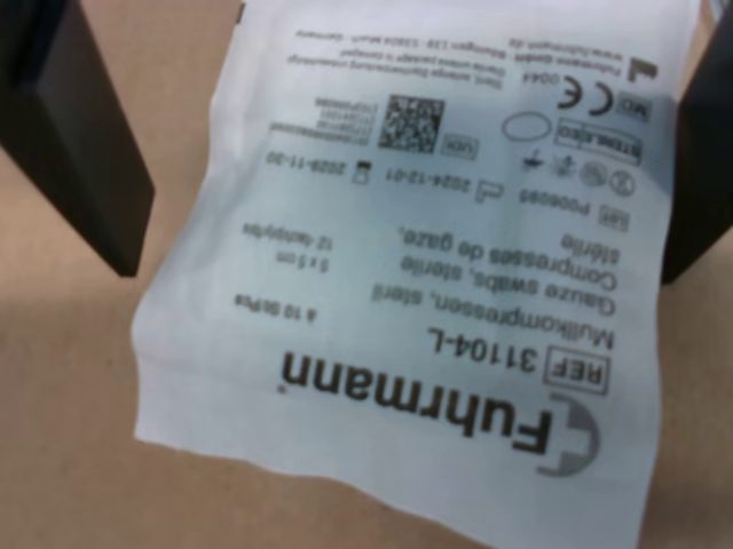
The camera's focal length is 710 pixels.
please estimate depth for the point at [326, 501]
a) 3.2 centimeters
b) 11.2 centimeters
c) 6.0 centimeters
b) 11.2 centimeters
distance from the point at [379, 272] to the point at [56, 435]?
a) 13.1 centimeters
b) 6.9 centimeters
b) 6.9 centimeters
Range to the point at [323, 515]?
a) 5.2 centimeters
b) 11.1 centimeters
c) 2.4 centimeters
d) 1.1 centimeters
b) 11.1 centimeters
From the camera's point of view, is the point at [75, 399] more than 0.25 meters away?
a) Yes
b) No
b) No
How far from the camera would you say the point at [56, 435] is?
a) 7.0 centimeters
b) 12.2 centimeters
b) 12.2 centimeters
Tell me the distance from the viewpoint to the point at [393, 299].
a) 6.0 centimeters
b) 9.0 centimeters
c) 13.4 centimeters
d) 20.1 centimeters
b) 9.0 centimeters
